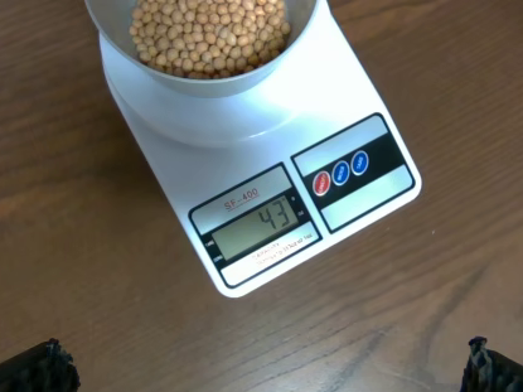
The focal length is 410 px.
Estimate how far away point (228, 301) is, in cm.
26.7
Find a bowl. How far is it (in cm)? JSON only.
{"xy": [202, 86], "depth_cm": 20.8}
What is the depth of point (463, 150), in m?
0.29
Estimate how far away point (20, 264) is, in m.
0.26
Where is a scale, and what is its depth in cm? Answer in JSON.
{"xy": [231, 164], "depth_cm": 25.4}
